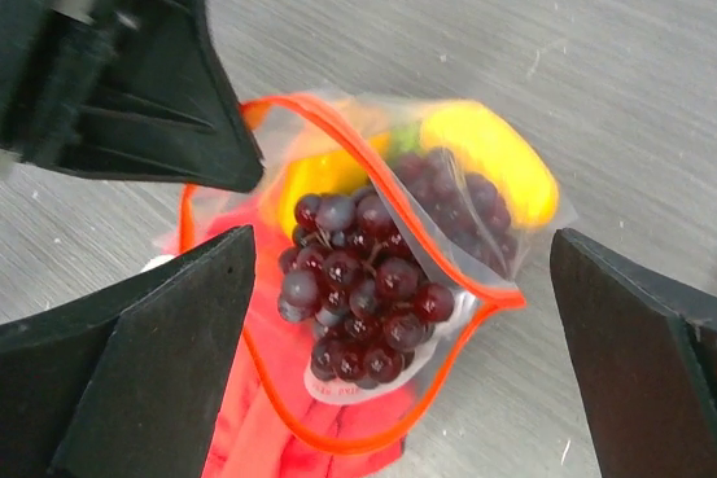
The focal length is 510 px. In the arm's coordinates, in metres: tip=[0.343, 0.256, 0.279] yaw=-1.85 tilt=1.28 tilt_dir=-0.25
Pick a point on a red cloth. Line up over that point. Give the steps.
Red cloth: at (254, 448)
Where the gripper would land: (425, 300)
Gap right in the image: about -0.109 m
Gap up in the image: about -0.074 m
Image right, in the arm's axes = (cos(yaw), sin(yaw)) = (cos(-1.85), sin(-1.85)) = (-0.276, -0.961)
Image up, in the arm's axes = (-sin(yaw), cos(yaw)) = (0.961, -0.276)
Move = gap right * image right + gap up * image up = -0.109 * (-0.276, -0.961) + (-0.074) * (0.961, -0.276) = (-0.041, 0.125) m
New position = tip + move = (0.343, 0.256) + (-0.041, 0.125) = (0.302, 0.381) m
Length of the move = sqrt((-0.041)^2 + 0.125^2) = 0.132 m
Already lined up (within 0.02 m)? 0.132 >= 0.02, so no
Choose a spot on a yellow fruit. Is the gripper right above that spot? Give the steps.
Yellow fruit: at (485, 144)
Where the gripper would land: (425, 300)
Gap right in the image: about 0.037 m
Gap up in the image: about 0.114 m
Image right, in the arm's axes = (cos(yaw), sin(yaw)) = (cos(-1.85), sin(-1.85)) = (-0.276, -0.961)
Image up, in the arm's axes = (-sin(yaw), cos(yaw)) = (0.961, -0.276)
Move = gap right * image right + gap up * image up = 0.037 * (-0.276, -0.961) + 0.114 * (0.961, -0.276) = (0.099, -0.067) m
New position = tip + move = (0.343, 0.256) + (0.099, -0.067) = (0.442, 0.189) m
Length of the move = sqrt(0.099^2 + (-0.067)^2) = 0.120 m
Lined up (within 0.02 m)? 0.120 >= 0.02, so no
